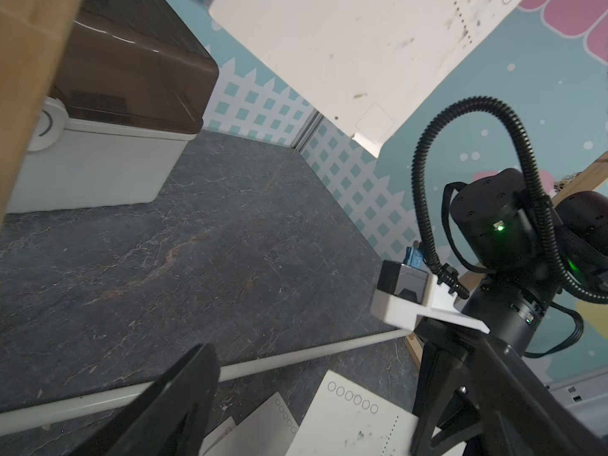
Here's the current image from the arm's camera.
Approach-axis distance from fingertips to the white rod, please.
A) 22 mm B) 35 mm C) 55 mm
C
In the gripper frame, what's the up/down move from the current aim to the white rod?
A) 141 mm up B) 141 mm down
B
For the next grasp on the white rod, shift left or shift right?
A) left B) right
A
